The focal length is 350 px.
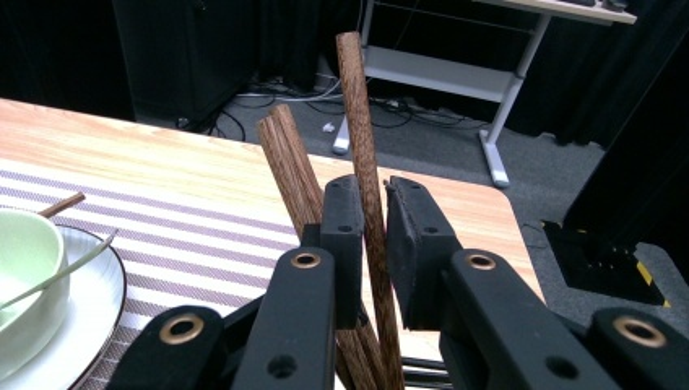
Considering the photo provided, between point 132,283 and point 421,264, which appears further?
point 132,283

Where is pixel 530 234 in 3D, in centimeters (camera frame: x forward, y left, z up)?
(136.7, -72.8, -15.5)

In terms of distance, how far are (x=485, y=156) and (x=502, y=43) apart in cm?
54.5

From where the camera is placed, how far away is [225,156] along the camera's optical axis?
44.1cm

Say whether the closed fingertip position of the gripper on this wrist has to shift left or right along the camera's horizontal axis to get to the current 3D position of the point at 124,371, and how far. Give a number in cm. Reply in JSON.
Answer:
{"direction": "left", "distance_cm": 3.9}

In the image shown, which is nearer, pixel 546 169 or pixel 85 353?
pixel 85 353

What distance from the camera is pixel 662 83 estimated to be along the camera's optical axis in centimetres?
91.7

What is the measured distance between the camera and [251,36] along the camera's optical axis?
6.012ft

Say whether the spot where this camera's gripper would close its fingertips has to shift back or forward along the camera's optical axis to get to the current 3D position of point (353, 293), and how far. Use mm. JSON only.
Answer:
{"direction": "back", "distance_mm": 34}

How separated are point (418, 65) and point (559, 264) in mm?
1036

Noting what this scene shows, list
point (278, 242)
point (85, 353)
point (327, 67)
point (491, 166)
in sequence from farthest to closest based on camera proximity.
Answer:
point (327, 67)
point (491, 166)
point (278, 242)
point (85, 353)

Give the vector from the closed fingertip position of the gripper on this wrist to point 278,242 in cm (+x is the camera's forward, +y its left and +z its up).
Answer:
(23.2, 7.2, -4.0)

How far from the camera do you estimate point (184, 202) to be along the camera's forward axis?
1.220 ft

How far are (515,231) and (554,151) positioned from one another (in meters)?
1.803

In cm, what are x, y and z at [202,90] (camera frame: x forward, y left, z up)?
(150.3, 60.2, 44.8)

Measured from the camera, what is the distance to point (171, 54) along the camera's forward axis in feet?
4.459

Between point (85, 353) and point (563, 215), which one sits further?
point (563, 215)

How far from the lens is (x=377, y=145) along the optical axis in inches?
67.86

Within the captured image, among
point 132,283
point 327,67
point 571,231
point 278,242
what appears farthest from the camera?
point 327,67

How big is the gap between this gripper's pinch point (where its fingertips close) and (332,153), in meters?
1.528

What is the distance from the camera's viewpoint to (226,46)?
1609 mm

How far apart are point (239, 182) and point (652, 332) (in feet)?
1.284

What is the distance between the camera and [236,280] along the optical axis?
0.306 metres

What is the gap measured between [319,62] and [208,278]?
6.162ft

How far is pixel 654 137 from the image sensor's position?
973 millimetres

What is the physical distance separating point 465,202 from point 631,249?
112.1 cm

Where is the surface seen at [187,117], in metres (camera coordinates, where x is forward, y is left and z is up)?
(1.525, 0.674, 0.335)
